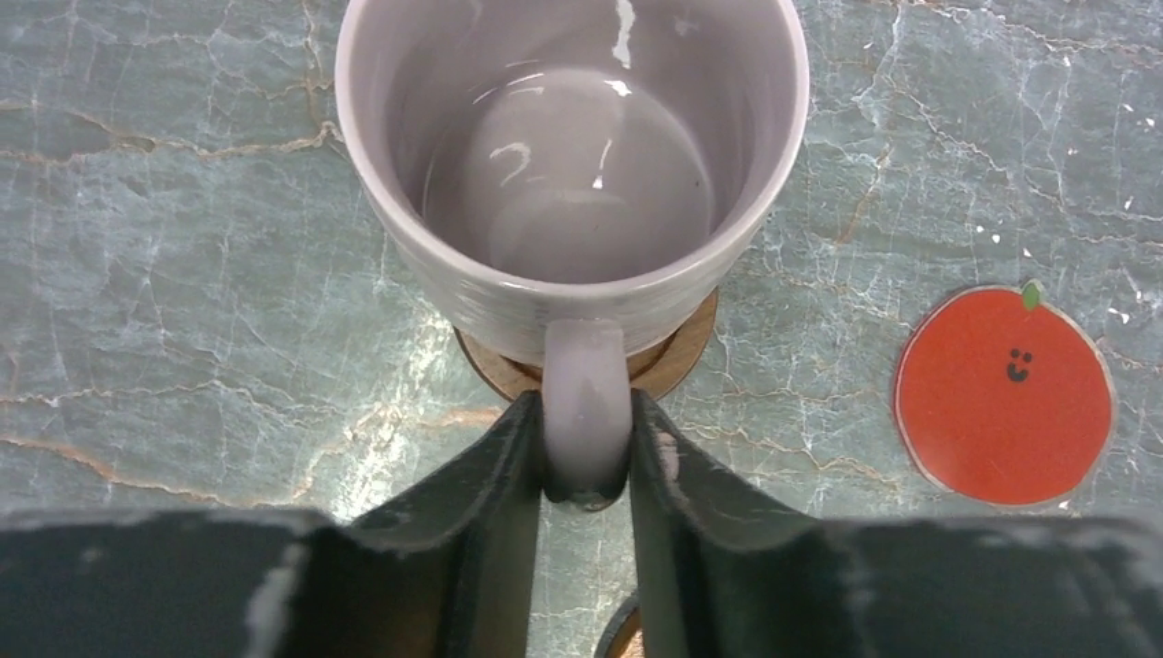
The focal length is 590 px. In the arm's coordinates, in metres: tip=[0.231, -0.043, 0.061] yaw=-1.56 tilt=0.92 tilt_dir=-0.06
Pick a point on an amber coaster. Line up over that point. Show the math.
Amber coaster: pixel (660, 366)
Where the gripper would land: (583, 404)
Gap right in the picture ≈ 0.031 m
Gap up in the picture ≈ 0.008 m
Picture right, in the arm's axes = (cos(yaw), sin(yaw)) = (cos(-1.56), sin(-1.56)) = (0.011, -1.000)
Picture up, in the arm's axes = (-sin(yaw), cos(yaw)) = (1.000, 0.011)
Move = gap right · picture right + gap up · picture up = 0.031 · (0.011, -1.000) + 0.008 · (1.000, 0.011) = (0.008, -0.031) m
Target = tip + move = (0.231, -0.043) + (0.008, -0.031) = (0.239, -0.074) m
Length of the move = √(0.008² + (-0.031)²) = 0.032 m
Already lined up (within 0.02 m)? 0.032 ≥ 0.02, so no
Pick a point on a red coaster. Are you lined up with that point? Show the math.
Red coaster: pixel (1003, 396)
Where the gripper would land: (583, 404)
Gap right in the picture ≈ 0.161 m
Gap up in the picture ≈ -0.005 m
Picture right, in the arm's axes = (cos(yaw), sin(yaw)) = (cos(-1.56), sin(-1.56)) = (0.011, -1.000)
Picture up, in the arm's axes = (-sin(yaw), cos(yaw)) = (1.000, 0.011)
Move = gap right · picture right + gap up · picture up = 0.161 · (0.011, -1.000) + (-0.005) · (1.000, 0.011) = (-0.003, -0.161) m
Target = tip + move = (0.231, -0.043) + (-0.003, -0.161) = (0.228, -0.204) m
Length of the move = √((-0.003)² + (-0.161)²) = 0.161 m
Lined up (within 0.02 m)? 0.161 ≥ 0.02, so no
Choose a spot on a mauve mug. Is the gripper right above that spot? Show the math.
Mauve mug: pixel (571, 129)
Where the gripper would land: (583, 404)
Gap right in the picture ≈ -0.001 m
Gap up in the picture ≈ 0.075 m
Picture right, in the arm's axes = (cos(yaw), sin(yaw)) = (cos(-1.56), sin(-1.56)) = (0.011, -1.000)
Picture up, in the arm's axes = (-sin(yaw), cos(yaw)) = (1.000, 0.011)
Move = gap right · picture right + gap up · picture up = -0.001 · (0.011, -1.000) + 0.075 · (1.000, 0.011) = (0.075, 0.002) m
Target = tip + move = (0.231, -0.043) + (0.075, 0.002) = (0.306, -0.041) m
Length of the move = √(0.075² + 0.002²) = 0.075 m
Lined up (within 0.02 m)? 0.075 ≥ 0.02, so no
